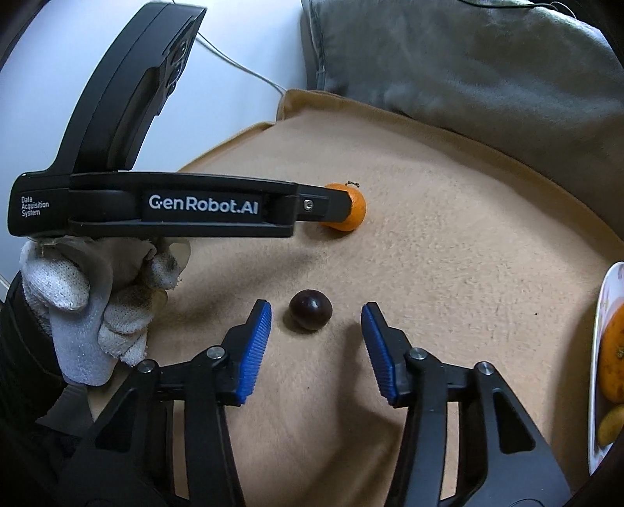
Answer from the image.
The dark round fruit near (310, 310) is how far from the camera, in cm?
Roughly 12.6 centimeters.
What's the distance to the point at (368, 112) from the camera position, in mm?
Roughly 266 millimeters.
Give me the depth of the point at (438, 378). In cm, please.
Roughly 6.0 centimeters.
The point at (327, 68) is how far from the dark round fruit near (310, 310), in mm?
Roughly 337 millimeters.
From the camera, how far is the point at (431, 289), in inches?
Roughly 5.2 inches.
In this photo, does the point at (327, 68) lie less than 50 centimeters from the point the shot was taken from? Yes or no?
Yes.
